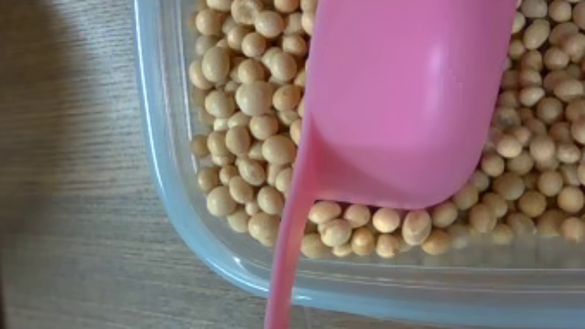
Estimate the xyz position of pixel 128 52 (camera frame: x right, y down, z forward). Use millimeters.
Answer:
(-67, -45, 228)

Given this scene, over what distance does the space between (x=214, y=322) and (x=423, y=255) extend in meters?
0.12

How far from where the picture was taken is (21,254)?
263 mm

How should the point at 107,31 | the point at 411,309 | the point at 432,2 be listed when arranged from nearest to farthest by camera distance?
the point at 432,2
the point at 411,309
the point at 107,31

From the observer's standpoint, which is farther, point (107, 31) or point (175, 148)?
point (107, 31)

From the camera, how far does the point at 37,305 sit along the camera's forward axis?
0.865 feet

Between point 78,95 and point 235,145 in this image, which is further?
point 78,95

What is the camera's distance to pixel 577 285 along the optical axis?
0.12 m

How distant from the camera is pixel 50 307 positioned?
0.855 feet

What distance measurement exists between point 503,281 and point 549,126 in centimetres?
4.0

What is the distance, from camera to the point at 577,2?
0.13 metres

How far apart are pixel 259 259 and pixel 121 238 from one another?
0.398 feet

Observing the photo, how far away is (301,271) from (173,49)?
0.213 ft

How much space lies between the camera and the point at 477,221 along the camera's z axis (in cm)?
13.5

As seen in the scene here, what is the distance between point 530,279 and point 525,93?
0.145 feet

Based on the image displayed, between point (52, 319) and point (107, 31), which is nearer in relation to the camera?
point (107, 31)

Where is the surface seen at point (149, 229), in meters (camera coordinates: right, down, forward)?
(-0.061, 0.028, 0.234)

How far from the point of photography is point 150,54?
0.463 feet

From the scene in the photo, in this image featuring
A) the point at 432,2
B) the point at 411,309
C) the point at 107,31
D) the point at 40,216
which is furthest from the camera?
the point at 40,216

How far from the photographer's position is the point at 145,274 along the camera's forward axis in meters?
0.24

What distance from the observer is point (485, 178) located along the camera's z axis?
0.14 meters

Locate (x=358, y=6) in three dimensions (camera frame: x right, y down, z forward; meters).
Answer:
(0.012, -0.029, 0.104)

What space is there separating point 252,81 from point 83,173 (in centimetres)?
13.3
